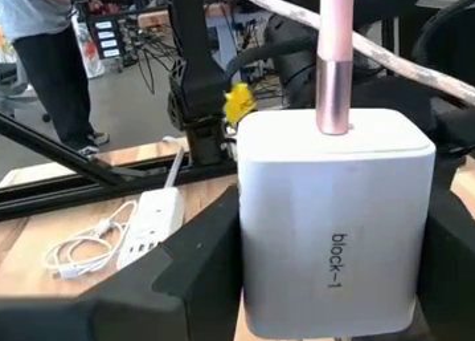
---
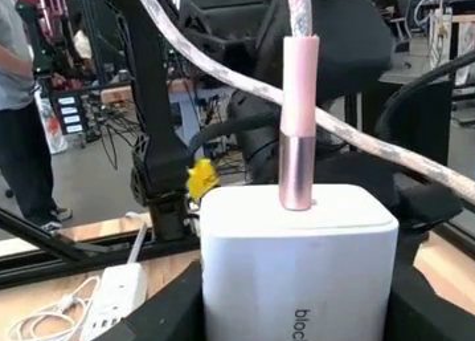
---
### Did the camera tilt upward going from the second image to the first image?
no

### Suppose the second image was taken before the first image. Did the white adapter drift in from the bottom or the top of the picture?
the bottom

